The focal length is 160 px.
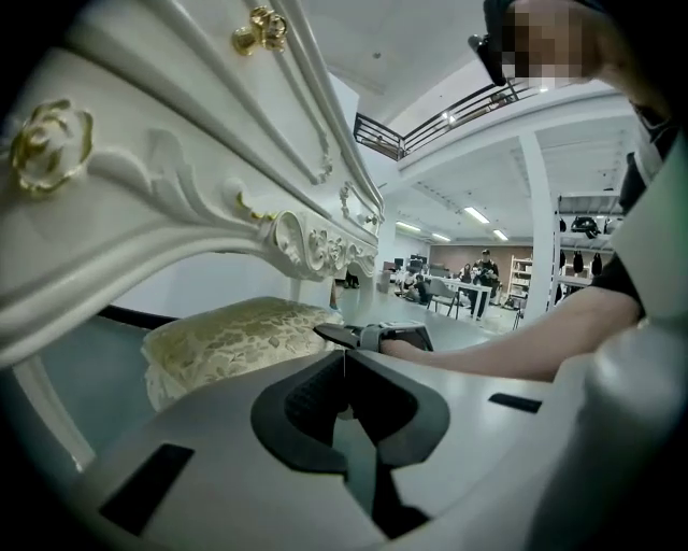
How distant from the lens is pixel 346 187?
0.863 ft

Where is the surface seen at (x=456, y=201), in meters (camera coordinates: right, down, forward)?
(2.980, -1.856, 3.578)

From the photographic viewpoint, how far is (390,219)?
436.6cm

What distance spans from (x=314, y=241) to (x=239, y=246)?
98 mm

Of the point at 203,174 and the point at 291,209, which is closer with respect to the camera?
the point at 203,174

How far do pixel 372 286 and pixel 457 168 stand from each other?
3.05 m

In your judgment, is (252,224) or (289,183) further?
(289,183)

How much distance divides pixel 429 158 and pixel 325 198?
3.14 m

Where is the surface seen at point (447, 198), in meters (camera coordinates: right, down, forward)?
(2.687, -1.893, 3.545)

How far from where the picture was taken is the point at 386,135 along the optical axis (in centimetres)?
284.6

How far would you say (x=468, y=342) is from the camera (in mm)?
1208

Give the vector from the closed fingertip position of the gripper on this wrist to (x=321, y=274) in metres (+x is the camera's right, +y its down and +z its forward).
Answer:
(-0.036, -0.050, 0.110)

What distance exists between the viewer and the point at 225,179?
0.07m

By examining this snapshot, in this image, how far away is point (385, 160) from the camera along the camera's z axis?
2735 millimetres

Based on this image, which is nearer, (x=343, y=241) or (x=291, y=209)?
(x=291, y=209)

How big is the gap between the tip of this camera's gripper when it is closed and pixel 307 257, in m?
0.10

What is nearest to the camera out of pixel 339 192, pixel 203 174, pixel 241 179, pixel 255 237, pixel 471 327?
pixel 203 174

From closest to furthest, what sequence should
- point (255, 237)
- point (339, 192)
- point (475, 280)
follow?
1. point (255, 237)
2. point (339, 192)
3. point (475, 280)

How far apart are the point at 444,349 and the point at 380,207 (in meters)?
1.23

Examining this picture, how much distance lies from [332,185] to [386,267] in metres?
4.42

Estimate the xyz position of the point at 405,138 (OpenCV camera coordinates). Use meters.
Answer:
(1.393, -2.962, 2.866)

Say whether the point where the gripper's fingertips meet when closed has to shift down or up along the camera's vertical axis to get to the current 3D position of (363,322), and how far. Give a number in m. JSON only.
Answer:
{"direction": "down", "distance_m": 0.154}

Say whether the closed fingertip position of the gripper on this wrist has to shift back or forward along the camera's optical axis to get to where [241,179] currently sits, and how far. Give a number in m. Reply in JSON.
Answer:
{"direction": "back", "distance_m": 0.030}

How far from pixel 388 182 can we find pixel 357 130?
1.21m

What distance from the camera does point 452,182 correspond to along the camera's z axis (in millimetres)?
2756

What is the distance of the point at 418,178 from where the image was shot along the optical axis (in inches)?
105.08

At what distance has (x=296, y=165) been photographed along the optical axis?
12.6 cm
